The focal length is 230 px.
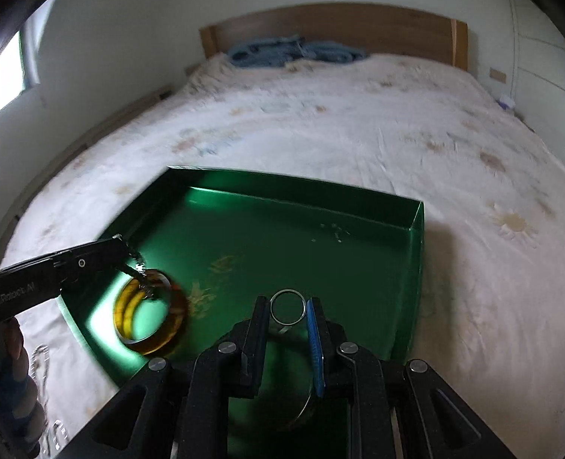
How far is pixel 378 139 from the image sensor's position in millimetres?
312

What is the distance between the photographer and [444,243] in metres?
0.164

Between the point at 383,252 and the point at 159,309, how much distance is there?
190 millimetres

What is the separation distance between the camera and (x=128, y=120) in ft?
4.251

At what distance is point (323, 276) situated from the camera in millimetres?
168

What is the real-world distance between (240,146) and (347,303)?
296 millimetres

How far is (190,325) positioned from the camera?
0.152 meters

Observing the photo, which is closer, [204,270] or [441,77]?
[204,270]

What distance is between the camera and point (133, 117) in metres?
1.333

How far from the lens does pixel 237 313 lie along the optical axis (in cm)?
15.5

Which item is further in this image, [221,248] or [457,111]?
[457,111]

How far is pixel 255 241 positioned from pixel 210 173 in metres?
0.107

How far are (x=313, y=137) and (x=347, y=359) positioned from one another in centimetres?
33.1

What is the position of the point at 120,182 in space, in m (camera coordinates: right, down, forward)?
(-0.316, -0.097, 0.365)

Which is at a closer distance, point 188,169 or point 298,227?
point 298,227

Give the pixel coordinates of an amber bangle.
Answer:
[151, 311]

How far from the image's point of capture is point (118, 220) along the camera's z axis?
221 millimetres

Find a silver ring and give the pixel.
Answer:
[287,307]

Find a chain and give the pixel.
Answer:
(40, 358)

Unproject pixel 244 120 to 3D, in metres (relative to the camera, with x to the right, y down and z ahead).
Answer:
(-0.082, -0.237, 0.458)
